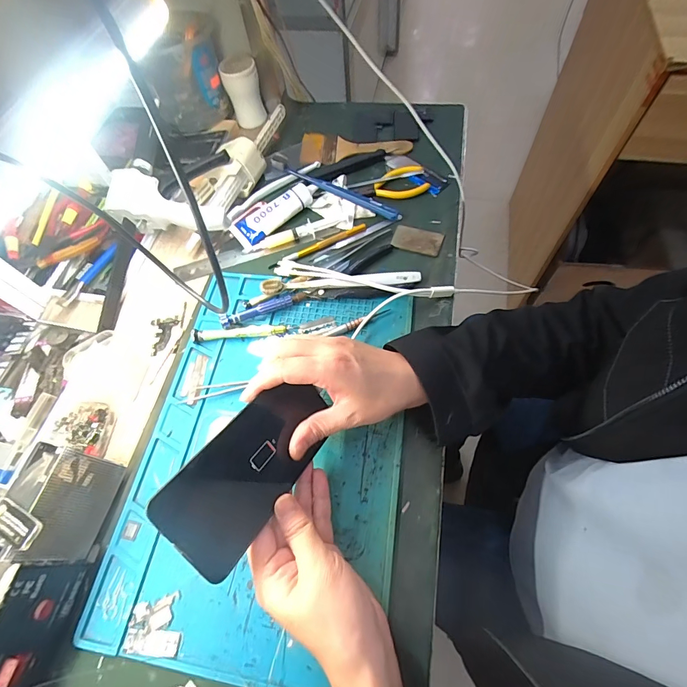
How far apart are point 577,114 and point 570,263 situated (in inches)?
14.39

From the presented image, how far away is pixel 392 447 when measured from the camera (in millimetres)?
351

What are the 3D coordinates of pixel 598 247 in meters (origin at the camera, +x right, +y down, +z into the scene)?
(0.827, -0.311, 1.200)

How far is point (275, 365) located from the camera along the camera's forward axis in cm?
30.3

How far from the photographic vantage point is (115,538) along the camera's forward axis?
33.5 centimetres

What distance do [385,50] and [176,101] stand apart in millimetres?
2097

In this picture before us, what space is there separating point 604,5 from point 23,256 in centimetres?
111.7

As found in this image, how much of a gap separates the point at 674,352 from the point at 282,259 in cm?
39.0

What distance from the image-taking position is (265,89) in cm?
62.1

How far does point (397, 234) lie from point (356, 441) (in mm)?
261

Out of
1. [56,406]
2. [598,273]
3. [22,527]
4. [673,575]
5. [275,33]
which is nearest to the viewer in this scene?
[673,575]

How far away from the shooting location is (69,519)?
0.969 feet

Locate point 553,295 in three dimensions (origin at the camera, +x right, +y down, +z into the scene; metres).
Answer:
(0.627, -0.143, 1.104)

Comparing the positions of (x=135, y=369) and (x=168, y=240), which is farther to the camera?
(x=168, y=240)

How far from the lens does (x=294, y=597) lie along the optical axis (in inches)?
9.82

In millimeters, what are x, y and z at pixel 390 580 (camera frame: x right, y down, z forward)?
(38, 195, 304)

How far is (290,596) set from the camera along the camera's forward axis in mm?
250

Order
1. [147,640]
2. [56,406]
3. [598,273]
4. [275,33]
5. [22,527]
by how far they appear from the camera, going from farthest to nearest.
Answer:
1. [598,273]
2. [275,33]
3. [56,406]
4. [147,640]
5. [22,527]

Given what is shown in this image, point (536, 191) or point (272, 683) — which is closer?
point (272, 683)

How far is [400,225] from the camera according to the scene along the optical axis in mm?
476

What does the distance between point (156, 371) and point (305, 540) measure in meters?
0.26

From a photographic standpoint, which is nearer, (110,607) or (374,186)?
(110,607)

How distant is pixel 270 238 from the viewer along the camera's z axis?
474 mm
